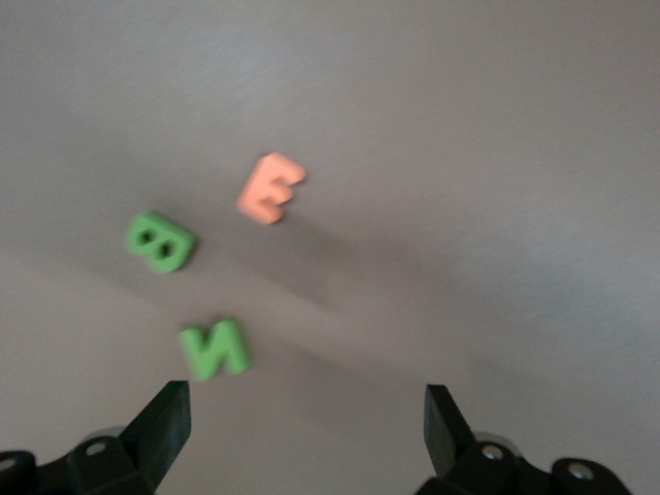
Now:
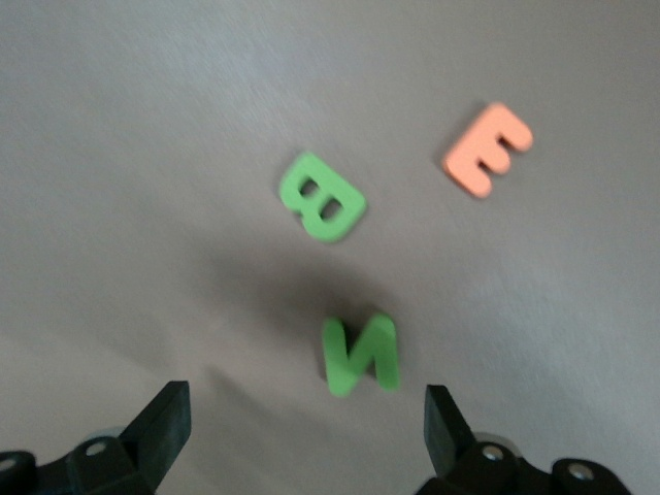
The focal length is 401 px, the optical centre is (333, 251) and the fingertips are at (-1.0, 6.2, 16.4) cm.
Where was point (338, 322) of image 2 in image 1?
[193, 327]
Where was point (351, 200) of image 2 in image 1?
[181, 239]
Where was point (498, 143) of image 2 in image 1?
[278, 184]
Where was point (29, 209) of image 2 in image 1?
out of view
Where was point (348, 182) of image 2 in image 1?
[179, 226]
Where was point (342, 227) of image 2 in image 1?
[178, 260]
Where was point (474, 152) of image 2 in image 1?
[259, 193]
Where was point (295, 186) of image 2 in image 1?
[136, 238]
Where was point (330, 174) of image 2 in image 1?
[158, 226]
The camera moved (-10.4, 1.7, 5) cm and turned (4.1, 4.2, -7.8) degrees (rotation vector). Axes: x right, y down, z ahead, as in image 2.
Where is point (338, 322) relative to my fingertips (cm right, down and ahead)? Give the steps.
Match in image 1: (193, 327)
Lens distortion: small
With the camera's turn undone = (193, 327) rotated by (-4.1, -4.2, 7.8) degrees = (145, 337)
Disparity in x = 145 − 338 = -193 px
Pixels from centre = 145 − 333 = -188 px
Depth = (focal length × move right − pixels from centre × move ahead) / disparity = (401 × (-10.4) − (-188) × 5) / (-193) = (-4170.4 − (-940)) / (-193) = -3230.4 / (-193) = 16.7 cm
Right of the camera = (x − centre x) × depth / focal length = (338 − 333) × 16.7 / 401 = 0.2 cm
Down from the camera = (y − centre y) × depth / focal length = (322 − 251) × 16.7 / 401 = 3.0 cm
From the fingertips = (right, down, depth) − fingertips = (0.2, 3.0, 16.7) − (-1.0, 6.2, 16.4) = (1.2, -3.2, 0.3) cm
Is that point where the fingertips would close? no
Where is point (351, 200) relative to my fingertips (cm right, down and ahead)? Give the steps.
Match in image 1: (181, 239)
Lens distortion: small
With the camera's turn undone = (181, 239) rotated by (-4.1, -4.2, 7.8) degrees = (148, 245)
Disparity in x = 148 − 351 = -203 px
Pixels from centre = 148 − 333 = -185 px
Depth = (focal length × move right − pixels from centre × move ahead) / disparity = (401 × (-10.4) − (-185) × 5) / (-203) = (-4170.4 − (-925)) / (-203) = -3245.4 / (-203) = 16.0 cm
Right of the camera = (x − centre x) × depth / focal length = (351 − 333) × 16.0 / 401 = 0.7 cm
Down from the camera = (y − centre y) × depth / focal length = (200 − 251) × 16.0 / 401 = -2.0 cm
From the fingertips = (right, down, depth) − fingertips = (0.7, -2.0, 16.0) − (-1.0, 6.2, 16.4) = (1.7, -8.2, -0.4) cm
Is that point where the fingertips would close? no
